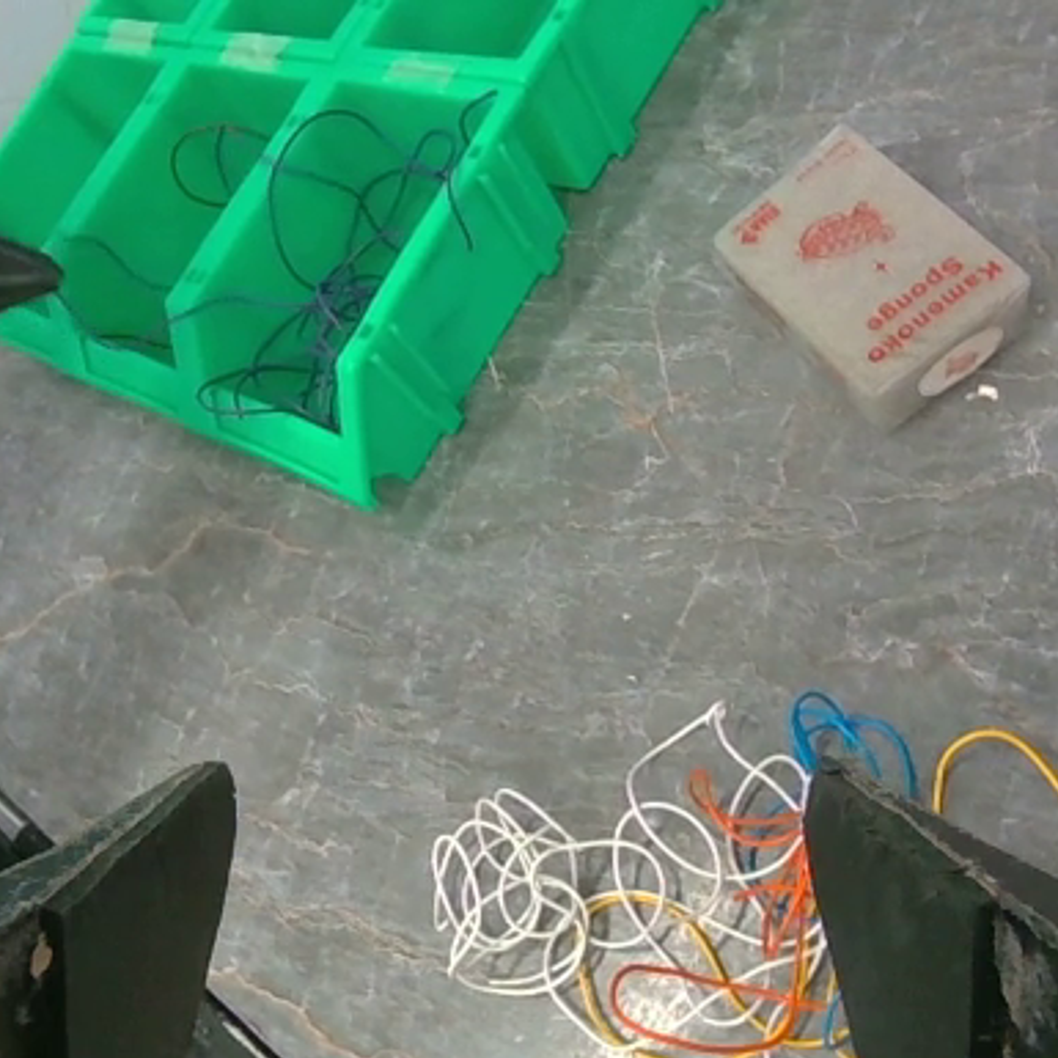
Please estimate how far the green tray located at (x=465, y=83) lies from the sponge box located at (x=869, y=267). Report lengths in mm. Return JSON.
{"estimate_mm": 192}
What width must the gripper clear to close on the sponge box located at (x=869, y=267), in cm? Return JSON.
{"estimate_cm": 7.0}
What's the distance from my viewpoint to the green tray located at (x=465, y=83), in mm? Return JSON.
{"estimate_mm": 454}
